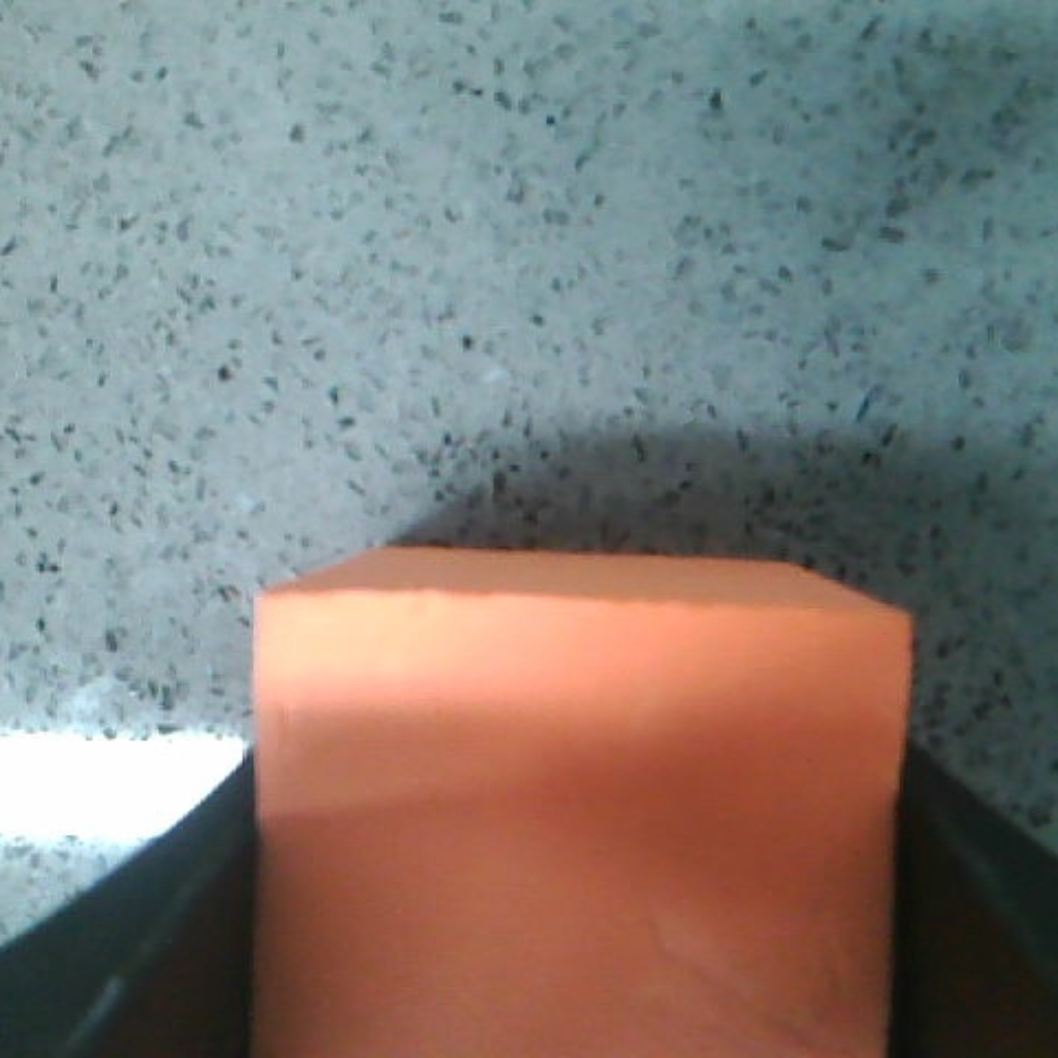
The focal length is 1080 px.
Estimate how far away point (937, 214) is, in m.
0.157
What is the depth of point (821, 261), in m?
0.157
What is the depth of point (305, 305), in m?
0.157
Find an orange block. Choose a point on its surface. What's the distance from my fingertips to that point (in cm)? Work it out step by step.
Where the fingertips would meet: at (597, 801), depth ≈ 11.7 cm
Orange block: at (580, 792), depth ≈ 9.6 cm
Forward = object depth − fingertip depth = 9.6 − 11.7 = -2.1 cm
Right of the fingertips ≈ -0.2 cm
Down from the fingertips ≈ -0.6 cm
Total distance = √(forward² + right² + down²) = √((-2.1)² + (-0.2)² + (-0.6)²) = 2.2 cm
